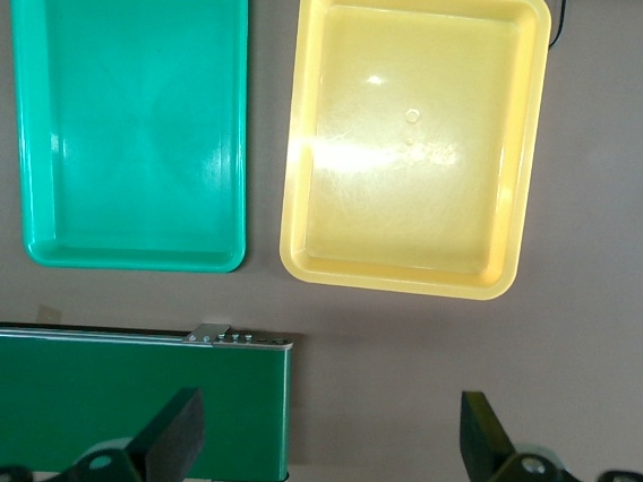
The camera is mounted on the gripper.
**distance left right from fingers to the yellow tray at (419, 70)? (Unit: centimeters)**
I'd say 7 cm to the right.

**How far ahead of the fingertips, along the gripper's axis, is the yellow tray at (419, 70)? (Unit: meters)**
About 0.35 m.

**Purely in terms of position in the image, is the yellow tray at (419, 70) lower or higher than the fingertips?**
The yellow tray at (419, 70) is higher in the image.

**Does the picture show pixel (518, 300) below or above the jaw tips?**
Pixel (518, 300) appears above the jaw tips in the picture.

